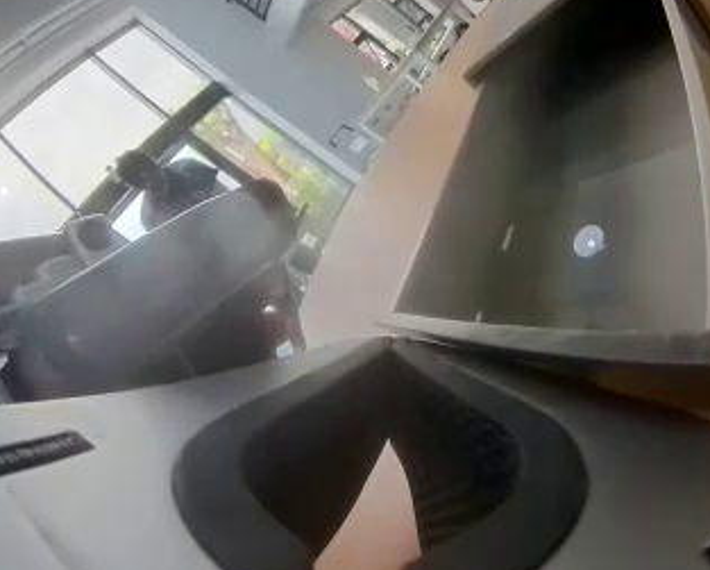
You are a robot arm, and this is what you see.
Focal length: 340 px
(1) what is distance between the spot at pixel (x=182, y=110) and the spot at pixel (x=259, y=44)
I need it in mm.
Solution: They're about 1916 millimetres apart.
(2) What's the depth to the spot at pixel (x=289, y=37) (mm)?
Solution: Depth: 5234 millimetres.
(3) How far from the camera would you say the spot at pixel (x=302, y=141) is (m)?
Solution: 5.528 metres.
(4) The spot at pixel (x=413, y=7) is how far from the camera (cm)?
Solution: 669.0 centimetres from the camera.
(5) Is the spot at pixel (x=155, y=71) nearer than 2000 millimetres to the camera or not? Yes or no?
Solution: no
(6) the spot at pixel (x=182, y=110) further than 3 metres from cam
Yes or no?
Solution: yes
